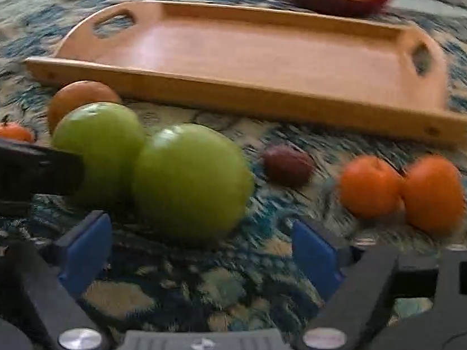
Question: Let's figure out how wide the big green apple at 192,185 is.
Answer: 5.4 centimetres

Question: When you look at this picture and think about how far things are from the camera, which would you say is nearer, the wooden tray or the big green apple at 192,185?
Answer: The big green apple

